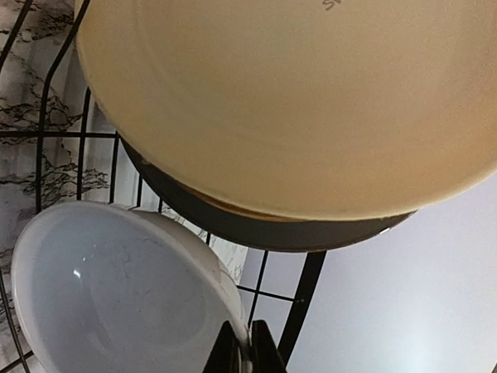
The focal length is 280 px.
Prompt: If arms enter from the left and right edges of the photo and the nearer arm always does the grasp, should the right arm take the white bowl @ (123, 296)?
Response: no

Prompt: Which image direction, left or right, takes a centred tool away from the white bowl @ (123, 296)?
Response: right

